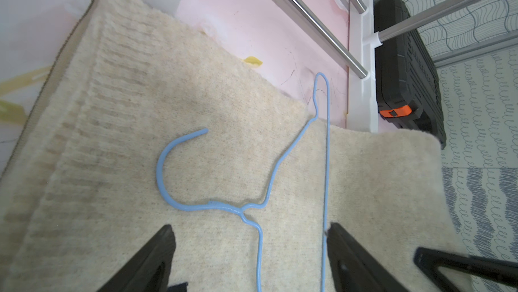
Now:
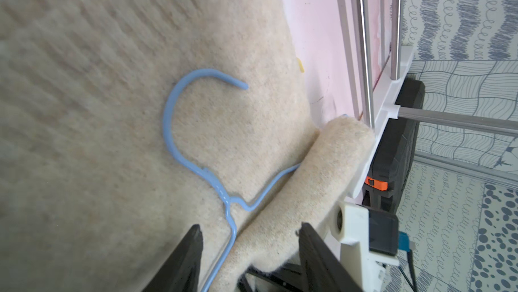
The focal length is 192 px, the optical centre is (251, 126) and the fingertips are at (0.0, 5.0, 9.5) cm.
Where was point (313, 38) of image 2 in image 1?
[257, 34]
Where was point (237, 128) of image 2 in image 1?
[214, 141]
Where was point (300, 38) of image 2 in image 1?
[245, 42]
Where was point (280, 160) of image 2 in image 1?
[269, 145]
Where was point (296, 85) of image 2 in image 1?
[251, 83]
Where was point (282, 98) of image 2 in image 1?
[244, 100]
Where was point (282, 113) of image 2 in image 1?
[250, 110]
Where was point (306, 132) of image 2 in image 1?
[283, 111]
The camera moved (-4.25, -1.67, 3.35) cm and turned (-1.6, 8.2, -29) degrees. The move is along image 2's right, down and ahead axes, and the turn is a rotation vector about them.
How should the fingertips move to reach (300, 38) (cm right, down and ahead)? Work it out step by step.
Match in image 1: (245, 42)
Lens distortion: small, but non-square pixels can throw off triangulation
Estimated depth ≈ 20.3 cm
Right of the camera ≈ 5.3 cm
Down from the camera ≈ -8.8 cm
From the fingertips = (right, down, depth) − fingertips = (5.3, -8.8, 20.3) − (0.0, 5.0, 9.5) = (5.3, -13.8, 10.8) cm
Is that point where the fingertips would close? no
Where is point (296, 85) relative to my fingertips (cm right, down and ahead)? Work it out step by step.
Match in image 1: (251, 83)
Lens distortion: small
With the camera's turn undone = (251, 83) rotated by (1.6, -8.2, 29) degrees = (247, 76)
Disparity in x = 247 − 296 = -49 px
Pixels from centre = 247 − 251 = -4 px
Depth = (focal length × move right − pixels from centre × move ahead) / disparity = (192 × (-4.25) − (-4) × 3.35) / (-49) = (-816 − (-13.4)) / (-49) = -802.6 / (-49) = 16.4 cm
Right of the camera ≈ 3.8 cm
Down from the camera ≈ -3.3 cm
From the fingertips = (right, down, depth) − fingertips = (3.8, -3.3, 16.4) − (0.0, 5.0, 9.5) = (3.8, -8.3, 6.9) cm
Is that point where the fingertips would close? no
